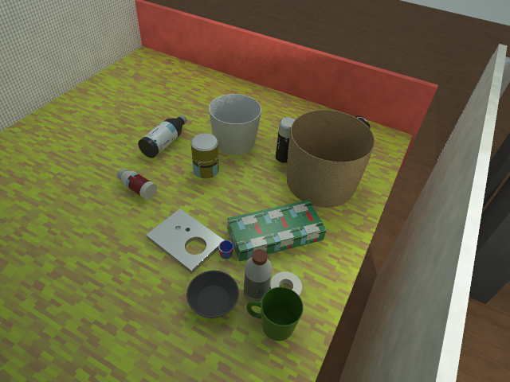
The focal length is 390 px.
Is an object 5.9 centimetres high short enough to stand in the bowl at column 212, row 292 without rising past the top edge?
Nope.
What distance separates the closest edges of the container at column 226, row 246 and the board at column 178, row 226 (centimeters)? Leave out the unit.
0.6
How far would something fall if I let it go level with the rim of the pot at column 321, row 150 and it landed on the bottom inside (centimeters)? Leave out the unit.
16.8
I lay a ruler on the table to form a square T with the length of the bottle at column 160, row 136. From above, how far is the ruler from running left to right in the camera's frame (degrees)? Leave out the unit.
26
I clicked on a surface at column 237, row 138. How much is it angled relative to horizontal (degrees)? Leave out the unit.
84
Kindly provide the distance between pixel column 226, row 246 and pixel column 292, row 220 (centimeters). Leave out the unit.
17.3
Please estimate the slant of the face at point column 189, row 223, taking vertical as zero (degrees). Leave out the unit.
90
